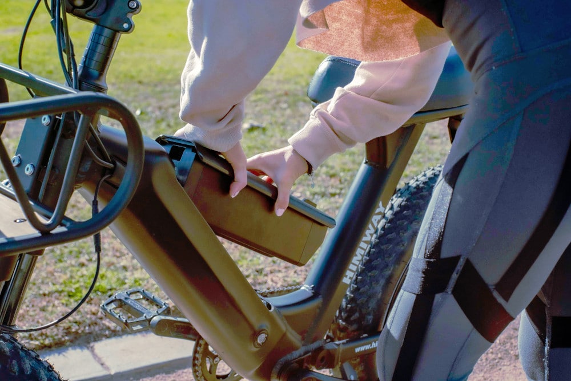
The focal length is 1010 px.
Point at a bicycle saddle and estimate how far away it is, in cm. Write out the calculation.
Pixel: (439, 98)
Endpoints: (313, 78), (473, 85)
Size in pixels = sqrt((473 - 313)^2 + (85 - 78)^2) = 160 px
Actual size ≈ 29.3 cm
Distance = focal length * actual size / size in pixels = 1010 * 29.3 / 160 = 185.0 cm
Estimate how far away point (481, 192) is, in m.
1.35
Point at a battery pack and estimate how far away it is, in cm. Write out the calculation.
Pixel: (247, 205)
Endpoints: (156, 140), (316, 250)
Size in pixels = sqrt((316 - 156)^2 + (250 - 140)^2) = 194 px
Actual size ≈ 32.3 cm
Distance = focal length * actual size / size in pixels = 1010 * 32.3 / 194 = 168.2 cm
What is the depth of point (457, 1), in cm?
137.4
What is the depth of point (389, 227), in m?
1.91
